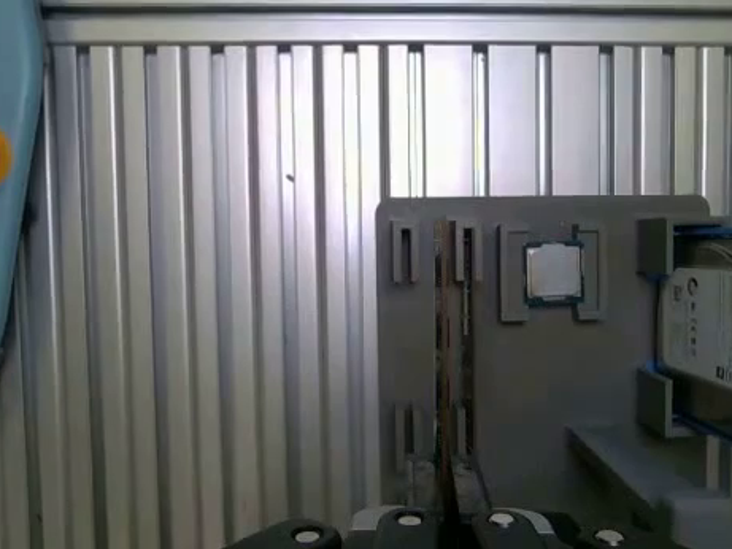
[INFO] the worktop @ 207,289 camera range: 385 mm.
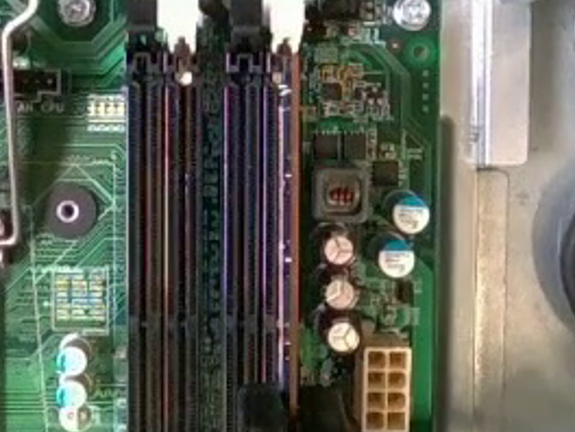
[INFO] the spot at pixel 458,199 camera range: 201 mm.
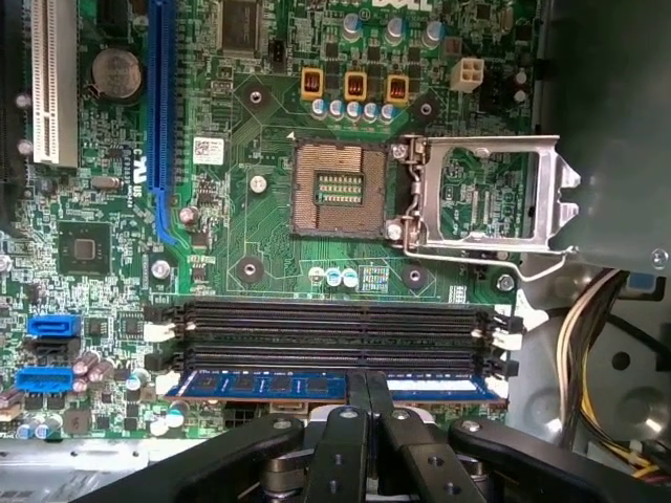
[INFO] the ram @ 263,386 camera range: 173 mm.
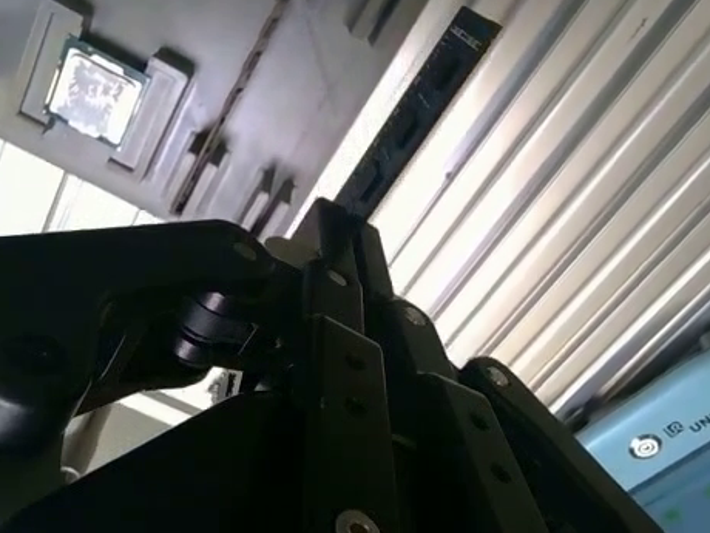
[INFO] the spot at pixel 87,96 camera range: 254 mm.
